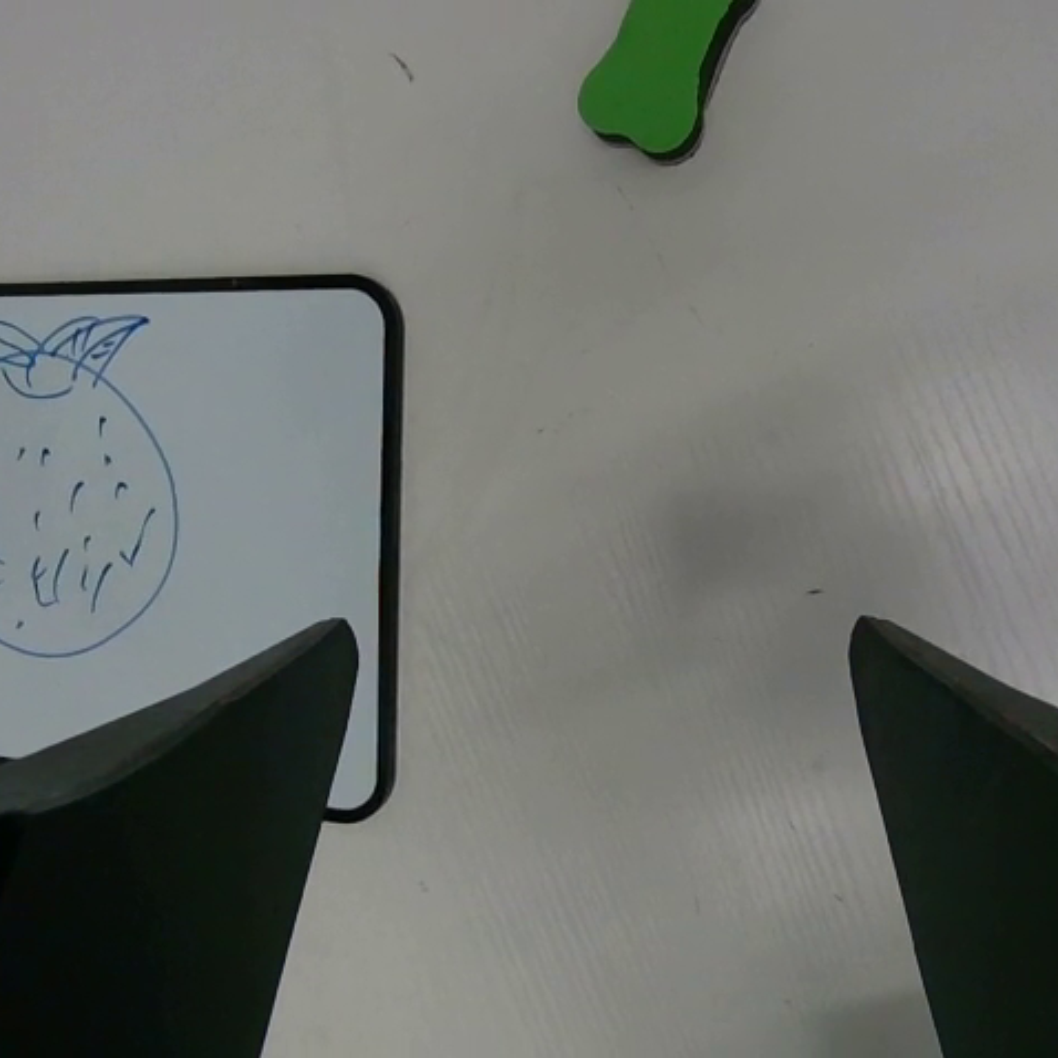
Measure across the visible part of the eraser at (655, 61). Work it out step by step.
Real size ≈ 3.6 cm
Edges: (612, 43), (712, 84)
Size in pixels = sqrt((712 - 612)^2 + (84 - 43)^2) = 108 px
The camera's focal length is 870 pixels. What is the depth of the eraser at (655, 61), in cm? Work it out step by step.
Depth = focal length * real size / size in pixels = 870 * 3.6 / 108 = 29.0 cm
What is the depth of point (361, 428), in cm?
33.2
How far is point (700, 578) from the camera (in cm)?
30.3
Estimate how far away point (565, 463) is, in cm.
31.3
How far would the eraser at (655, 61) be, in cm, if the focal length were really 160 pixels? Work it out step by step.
Depth = focal length * real size / size in pixels = 160 * 3.6 / 108 = 5.3 cm
